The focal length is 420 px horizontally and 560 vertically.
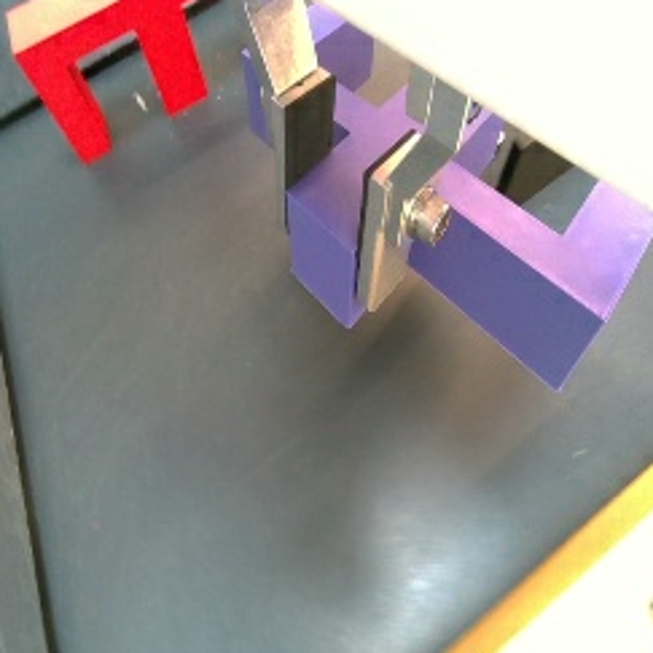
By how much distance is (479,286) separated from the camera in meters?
0.15

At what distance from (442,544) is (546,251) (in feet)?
0.36

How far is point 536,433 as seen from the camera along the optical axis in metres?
0.21

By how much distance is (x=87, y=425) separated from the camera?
0.22 meters

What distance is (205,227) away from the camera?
25.8 cm

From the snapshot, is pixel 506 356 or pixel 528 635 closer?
pixel 528 635

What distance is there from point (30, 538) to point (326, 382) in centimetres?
15.6

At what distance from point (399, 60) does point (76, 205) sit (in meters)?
0.23

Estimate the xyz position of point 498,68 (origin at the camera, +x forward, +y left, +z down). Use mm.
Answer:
(68, -27, -31)

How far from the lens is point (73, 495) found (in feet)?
0.69

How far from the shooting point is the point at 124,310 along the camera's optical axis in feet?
0.80

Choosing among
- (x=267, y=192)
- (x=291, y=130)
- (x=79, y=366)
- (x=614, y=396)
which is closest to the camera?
(x=291, y=130)

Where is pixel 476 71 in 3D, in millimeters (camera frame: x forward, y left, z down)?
(71, -25, -32)

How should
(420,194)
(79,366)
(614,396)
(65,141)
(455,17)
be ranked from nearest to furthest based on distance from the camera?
(455,17) → (420,194) → (614,396) → (79,366) → (65,141)

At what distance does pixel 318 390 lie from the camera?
0.22 meters

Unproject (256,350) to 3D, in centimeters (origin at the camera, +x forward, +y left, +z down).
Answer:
(23.0, 3.8, 1.0)

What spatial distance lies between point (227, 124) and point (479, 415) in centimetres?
21.1

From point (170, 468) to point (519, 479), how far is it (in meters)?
0.17

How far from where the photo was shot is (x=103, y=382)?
0.753 feet

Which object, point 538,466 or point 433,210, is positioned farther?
point 538,466

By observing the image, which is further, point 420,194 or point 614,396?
point 614,396

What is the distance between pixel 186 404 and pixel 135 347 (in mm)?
42

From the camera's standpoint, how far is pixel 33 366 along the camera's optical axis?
235 mm
